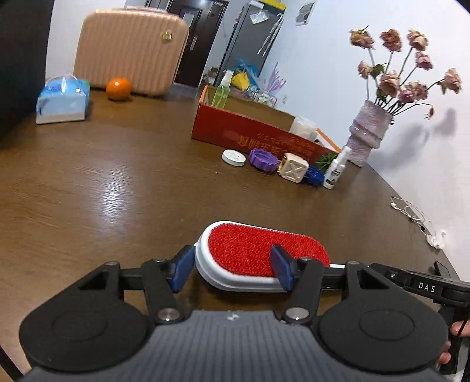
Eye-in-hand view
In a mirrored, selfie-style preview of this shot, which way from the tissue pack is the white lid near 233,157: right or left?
left

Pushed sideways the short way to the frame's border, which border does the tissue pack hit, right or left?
left

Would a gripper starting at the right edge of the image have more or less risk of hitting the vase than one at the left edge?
more

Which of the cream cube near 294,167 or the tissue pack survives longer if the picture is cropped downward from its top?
the cream cube

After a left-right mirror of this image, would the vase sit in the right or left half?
left

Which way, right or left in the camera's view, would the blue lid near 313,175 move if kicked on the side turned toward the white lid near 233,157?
right

